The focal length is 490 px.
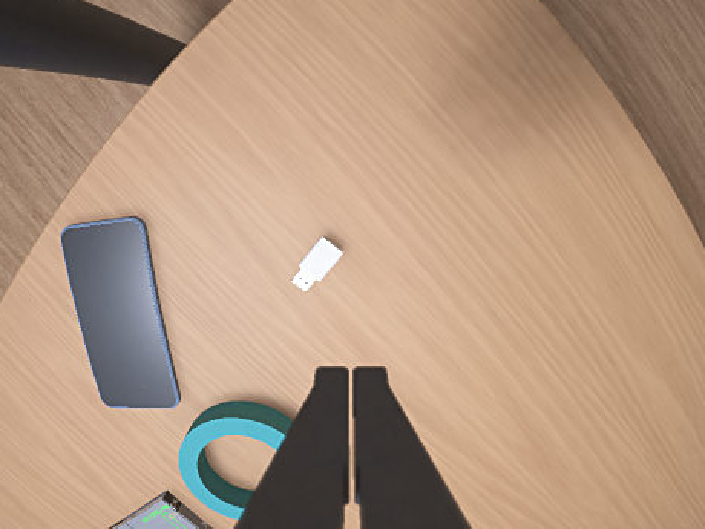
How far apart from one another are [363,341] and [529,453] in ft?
0.574

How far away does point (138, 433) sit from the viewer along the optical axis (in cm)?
36.9

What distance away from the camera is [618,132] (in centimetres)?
29.9

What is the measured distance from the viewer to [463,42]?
287 mm

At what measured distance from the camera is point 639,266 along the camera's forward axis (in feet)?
1.063

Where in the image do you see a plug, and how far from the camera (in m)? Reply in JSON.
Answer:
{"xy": [318, 262], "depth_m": 0.320}

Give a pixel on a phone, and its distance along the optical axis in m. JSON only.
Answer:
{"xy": [120, 313], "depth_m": 0.331}

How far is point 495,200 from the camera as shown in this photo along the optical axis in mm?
314

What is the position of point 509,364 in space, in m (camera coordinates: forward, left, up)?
(0.346, -0.117, -0.073)

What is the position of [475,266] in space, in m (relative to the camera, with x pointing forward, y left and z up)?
(0.327, -0.084, -0.001)

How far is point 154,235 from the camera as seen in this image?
1.062 ft

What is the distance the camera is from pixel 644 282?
32.8cm

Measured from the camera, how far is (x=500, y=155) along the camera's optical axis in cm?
30.6
